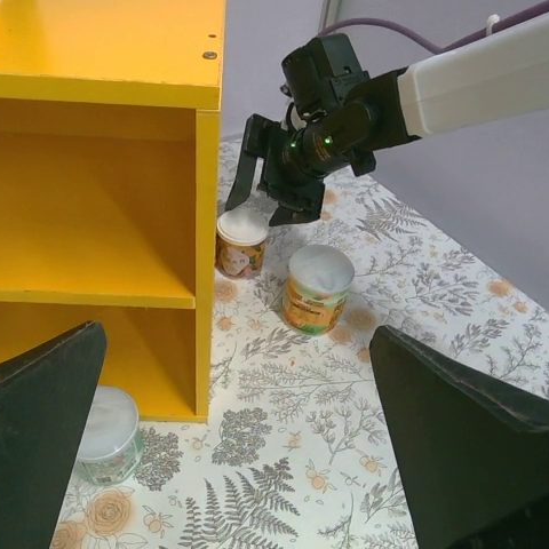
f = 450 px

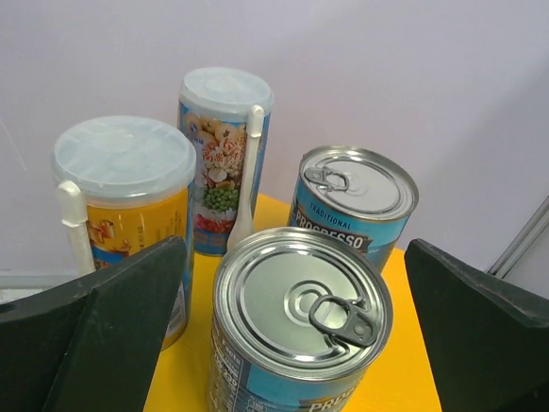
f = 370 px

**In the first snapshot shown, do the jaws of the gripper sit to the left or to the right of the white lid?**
Right

